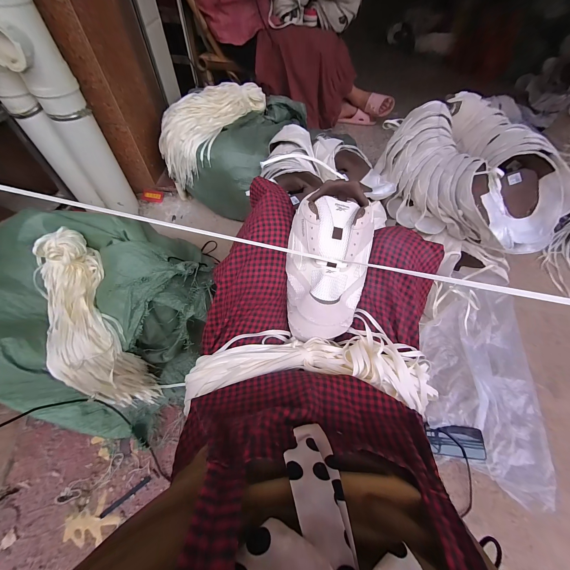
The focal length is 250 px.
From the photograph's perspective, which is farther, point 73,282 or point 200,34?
point 200,34

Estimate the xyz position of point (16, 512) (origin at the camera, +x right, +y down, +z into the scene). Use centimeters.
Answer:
(-64.7, 54.8, 59.8)

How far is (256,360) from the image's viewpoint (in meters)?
0.39

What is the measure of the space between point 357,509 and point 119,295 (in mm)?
601

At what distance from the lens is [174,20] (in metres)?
1.00

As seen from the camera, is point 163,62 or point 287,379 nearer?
point 287,379

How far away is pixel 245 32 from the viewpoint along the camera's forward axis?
97.0 cm

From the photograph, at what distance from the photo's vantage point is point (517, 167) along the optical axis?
0.69 metres

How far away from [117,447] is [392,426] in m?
0.77

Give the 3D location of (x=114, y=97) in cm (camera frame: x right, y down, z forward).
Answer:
(-53.3, -58.6, 77.6)

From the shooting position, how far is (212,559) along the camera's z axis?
0.14m

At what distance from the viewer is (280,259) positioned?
0.43 metres

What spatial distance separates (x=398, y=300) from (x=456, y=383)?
1.806 feet

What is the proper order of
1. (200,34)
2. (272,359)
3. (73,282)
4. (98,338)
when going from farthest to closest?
(200,34) > (73,282) > (98,338) > (272,359)

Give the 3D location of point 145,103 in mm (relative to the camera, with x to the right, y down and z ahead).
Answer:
(-515, -671, 920)

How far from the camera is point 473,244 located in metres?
0.83

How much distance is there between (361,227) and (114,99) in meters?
0.91

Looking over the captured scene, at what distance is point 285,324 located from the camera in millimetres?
452

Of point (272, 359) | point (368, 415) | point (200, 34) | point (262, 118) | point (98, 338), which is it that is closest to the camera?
point (368, 415)

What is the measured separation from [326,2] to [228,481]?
5.060 ft

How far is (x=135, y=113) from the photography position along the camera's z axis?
2.906 ft

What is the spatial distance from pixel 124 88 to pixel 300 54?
69.2cm

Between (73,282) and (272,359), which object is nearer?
(272,359)
